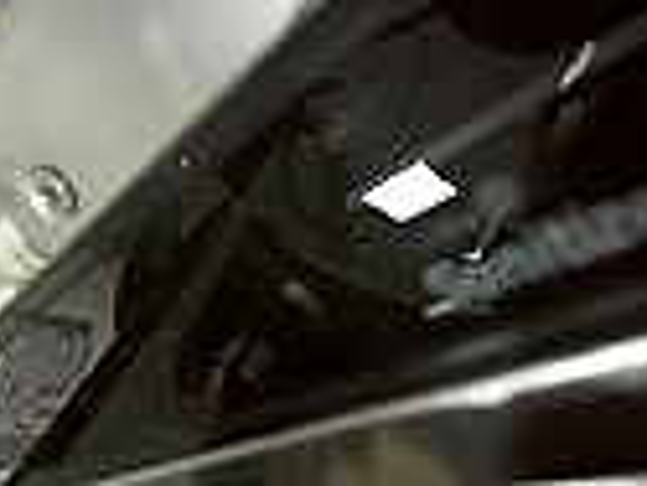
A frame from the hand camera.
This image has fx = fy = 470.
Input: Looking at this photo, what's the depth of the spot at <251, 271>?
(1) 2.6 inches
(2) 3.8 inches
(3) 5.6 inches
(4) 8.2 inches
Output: 2
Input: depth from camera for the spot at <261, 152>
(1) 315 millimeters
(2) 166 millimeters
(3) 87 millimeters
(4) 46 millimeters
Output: 3
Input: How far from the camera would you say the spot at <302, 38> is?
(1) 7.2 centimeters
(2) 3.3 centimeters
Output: 1
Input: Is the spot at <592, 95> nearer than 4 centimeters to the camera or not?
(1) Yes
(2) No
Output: 2
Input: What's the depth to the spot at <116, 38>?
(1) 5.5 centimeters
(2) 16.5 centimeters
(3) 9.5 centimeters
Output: 3
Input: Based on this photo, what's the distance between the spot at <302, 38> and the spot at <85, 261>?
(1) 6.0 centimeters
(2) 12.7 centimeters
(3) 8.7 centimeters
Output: 3
